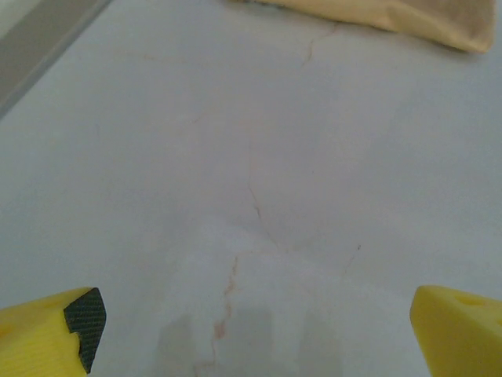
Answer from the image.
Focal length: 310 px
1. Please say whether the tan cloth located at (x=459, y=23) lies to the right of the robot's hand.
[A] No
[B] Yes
[B] Yes
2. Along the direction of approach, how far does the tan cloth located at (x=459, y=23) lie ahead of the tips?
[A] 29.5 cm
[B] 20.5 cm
[B] 20.5 cm
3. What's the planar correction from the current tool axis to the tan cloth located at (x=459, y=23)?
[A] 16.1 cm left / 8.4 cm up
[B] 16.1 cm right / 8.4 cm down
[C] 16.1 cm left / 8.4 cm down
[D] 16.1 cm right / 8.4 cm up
[D] 16.1 cm right / 8.4 cm up
